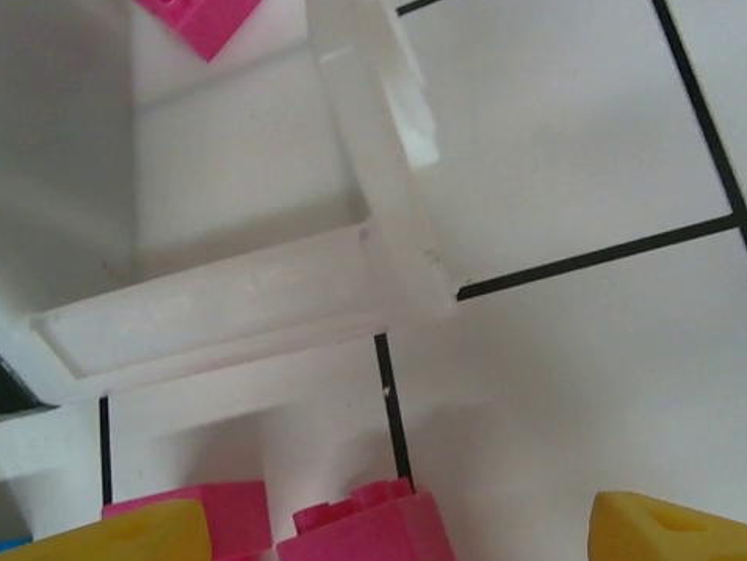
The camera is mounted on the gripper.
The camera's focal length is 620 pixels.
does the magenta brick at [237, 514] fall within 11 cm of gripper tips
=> Yes
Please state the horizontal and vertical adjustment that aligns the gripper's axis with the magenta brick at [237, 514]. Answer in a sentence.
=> Go 4.0 cm left and 5.1 cm down.
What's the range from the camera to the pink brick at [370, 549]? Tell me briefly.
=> Approximately 13.5 cm.
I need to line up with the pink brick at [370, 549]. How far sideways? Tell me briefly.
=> Something like 0.5 cm left.
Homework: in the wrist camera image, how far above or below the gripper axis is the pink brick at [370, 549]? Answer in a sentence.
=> Shift 3.6 cm down to line up.
